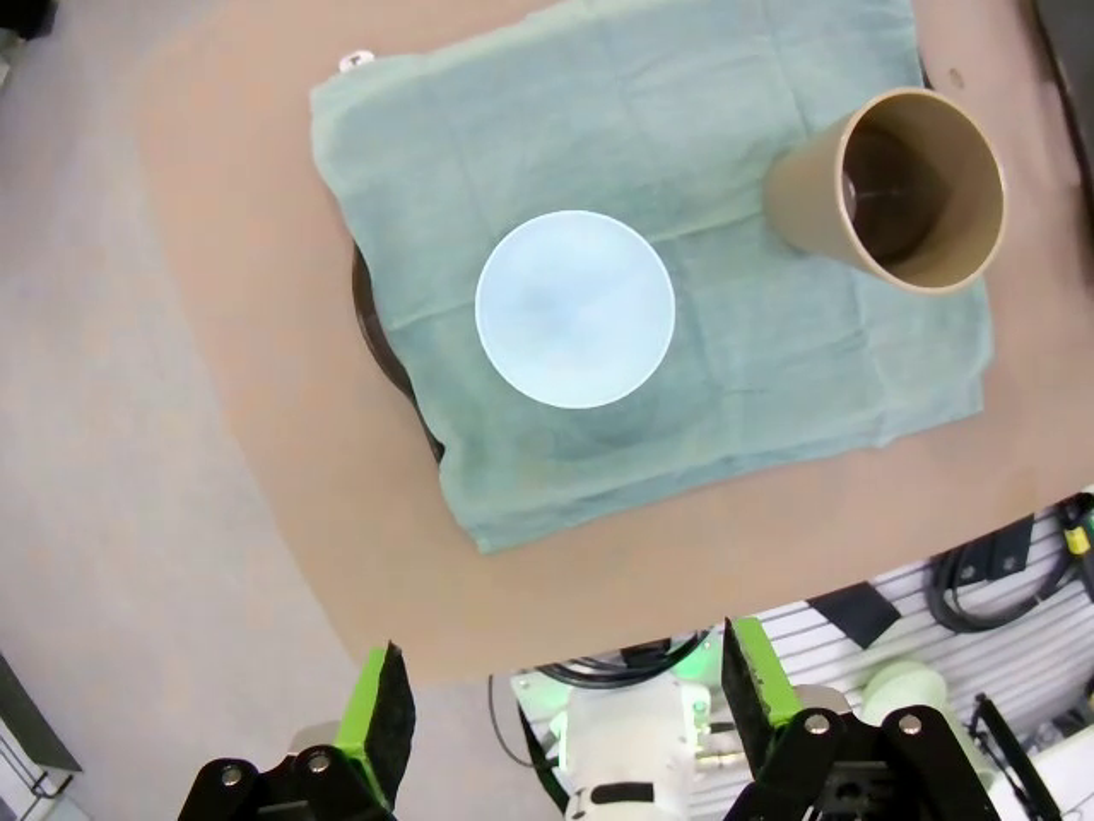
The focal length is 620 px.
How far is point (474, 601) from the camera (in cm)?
48.8
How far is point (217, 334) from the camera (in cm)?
41.7
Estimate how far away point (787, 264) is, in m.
0.382
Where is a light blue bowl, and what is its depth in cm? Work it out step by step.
Pixel: (575, 303)
Endpoints: (476, 309), (674, 309)
Span in the image = 674 − 476 = 198 px
Actual span ≈ 11.7 cm
Distance = focal length × actual span / span in the image = 620 × 11.7 / 198 = 36.6 cm
